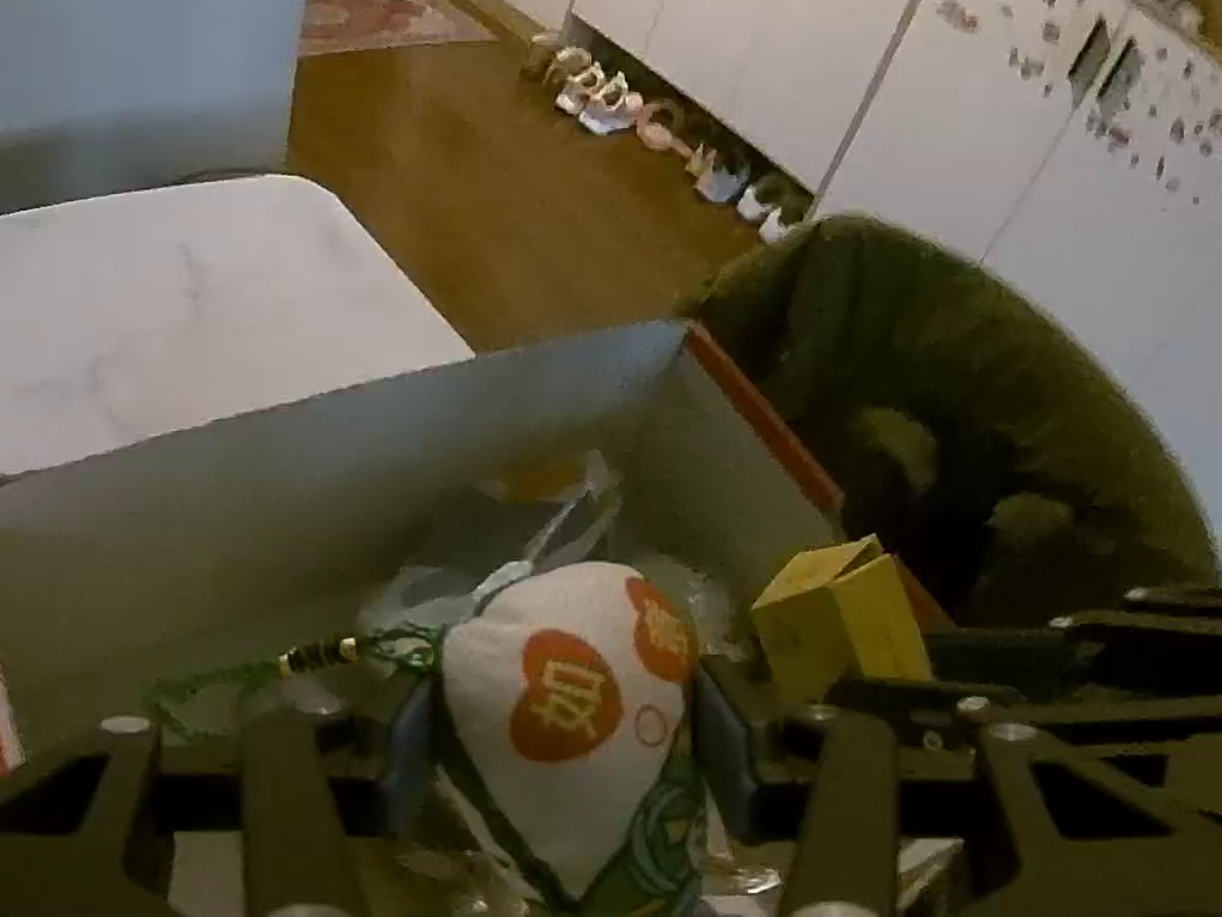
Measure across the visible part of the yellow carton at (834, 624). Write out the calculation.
True size: about 4.4 cm
Opposite edges: (759, 646), (911, 603)
Size in the image = sqrt((911 - 759)^2 + (646 - 603)^2) = 158 px
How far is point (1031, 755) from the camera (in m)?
0.09
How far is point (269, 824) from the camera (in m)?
0.07
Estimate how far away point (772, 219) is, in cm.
203.0
